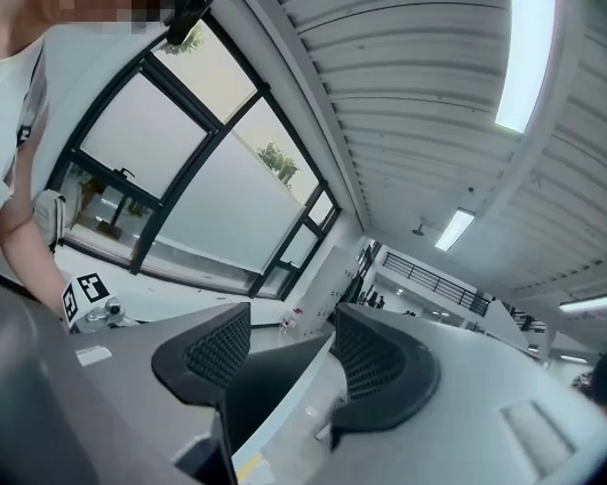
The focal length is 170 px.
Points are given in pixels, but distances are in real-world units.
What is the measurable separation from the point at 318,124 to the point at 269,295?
2.81 meters

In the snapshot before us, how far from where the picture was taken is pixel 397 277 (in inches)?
241.43

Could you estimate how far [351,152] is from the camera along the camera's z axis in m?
2.13

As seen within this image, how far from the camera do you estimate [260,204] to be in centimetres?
201.0

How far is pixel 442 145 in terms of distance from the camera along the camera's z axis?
47.89 inches

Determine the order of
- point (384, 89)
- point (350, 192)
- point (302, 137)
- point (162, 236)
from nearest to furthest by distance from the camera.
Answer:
point (384, 89) → point (162, 236) → point (302, 137) → point (350, 192)

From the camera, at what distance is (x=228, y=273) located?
7.159 ft

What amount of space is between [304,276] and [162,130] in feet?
10.06

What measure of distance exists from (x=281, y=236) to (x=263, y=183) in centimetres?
91.1

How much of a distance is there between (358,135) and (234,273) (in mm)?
2395

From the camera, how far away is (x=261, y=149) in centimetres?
168.0

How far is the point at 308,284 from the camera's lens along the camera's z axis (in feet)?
10.73

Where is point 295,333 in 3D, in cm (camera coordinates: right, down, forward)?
(-12.8, 163.3, 295.4)

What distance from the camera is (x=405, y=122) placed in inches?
49.26

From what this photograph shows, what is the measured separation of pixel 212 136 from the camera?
118.8 centimetres

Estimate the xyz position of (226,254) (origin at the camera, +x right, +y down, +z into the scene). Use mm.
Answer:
(-923, 160, 1975)

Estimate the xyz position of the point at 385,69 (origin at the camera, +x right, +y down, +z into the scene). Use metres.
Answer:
(0.670, -1.298, 0.868)

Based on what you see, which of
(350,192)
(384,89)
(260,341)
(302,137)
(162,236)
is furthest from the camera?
(350,192)

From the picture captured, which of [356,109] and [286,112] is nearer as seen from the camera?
[356,109]

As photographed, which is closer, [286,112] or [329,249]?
[286,112]

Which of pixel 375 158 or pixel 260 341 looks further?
pixel 260 341

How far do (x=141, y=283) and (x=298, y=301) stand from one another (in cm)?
248.8

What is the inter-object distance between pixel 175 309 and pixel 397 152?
2.81 meters
